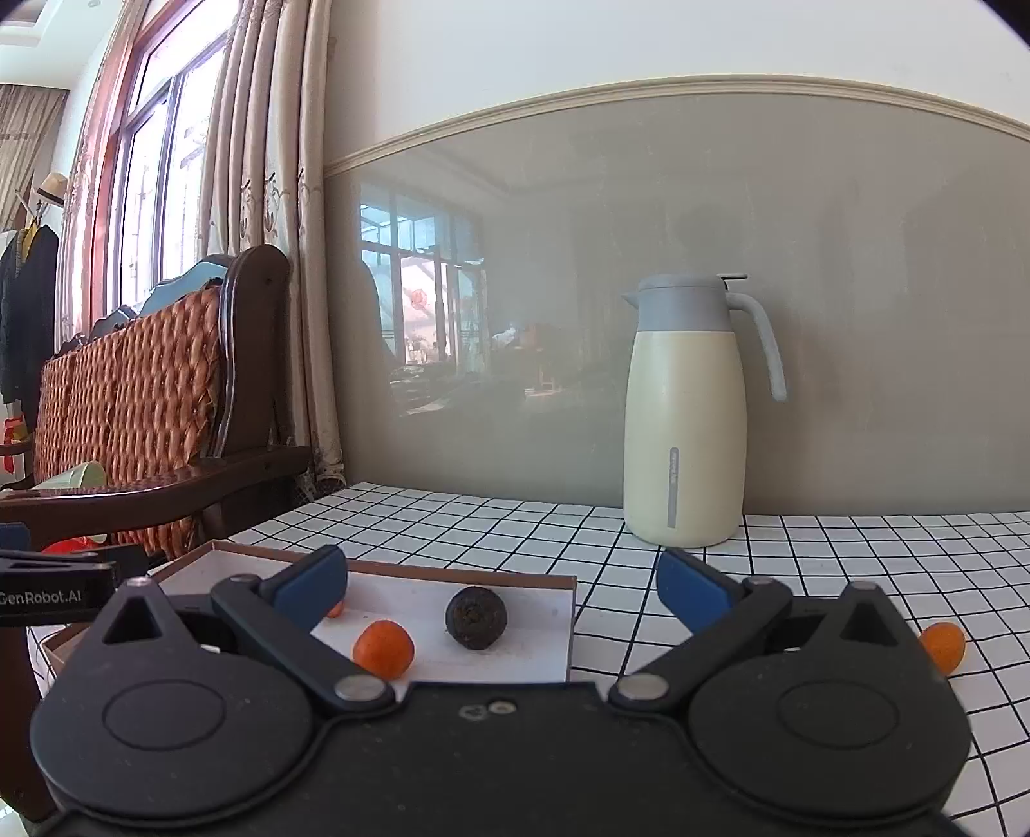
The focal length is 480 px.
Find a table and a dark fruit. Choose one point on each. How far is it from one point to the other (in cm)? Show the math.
Table: pixel (837, 554), depth ≈ 38.5 cm
Dark fruit: pixel (477, 617), depth ≈ 31.3 cm
Gap across the image ≈ 35.2 cm
Depth gap = 38.5 − 31.3 = 7.2 cm
Total distance = √(gap across the image² + depth gap²) = √(35.2² + 7.2²) = 35.9 cm
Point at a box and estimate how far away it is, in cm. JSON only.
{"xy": [400, 570], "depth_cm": 34.9}
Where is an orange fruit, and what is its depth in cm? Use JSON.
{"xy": [383, 649], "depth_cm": 26.8}
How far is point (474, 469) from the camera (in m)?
0.700
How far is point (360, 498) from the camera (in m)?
0.673
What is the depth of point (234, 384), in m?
0.643
